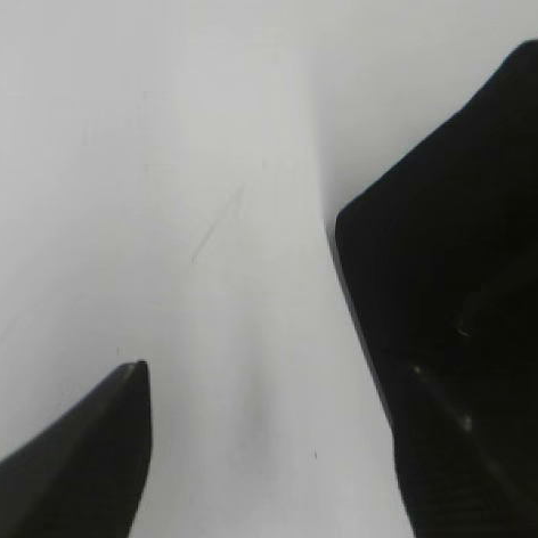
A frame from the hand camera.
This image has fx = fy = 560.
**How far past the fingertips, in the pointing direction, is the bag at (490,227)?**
78 millimetres

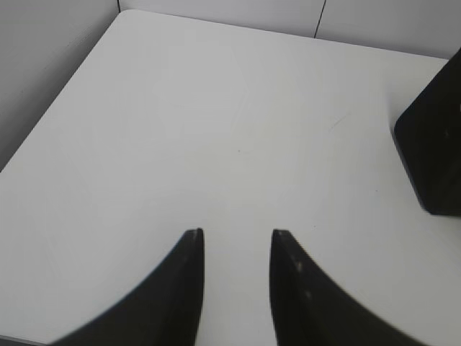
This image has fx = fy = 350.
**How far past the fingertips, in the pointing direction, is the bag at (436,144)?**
291 millimetres

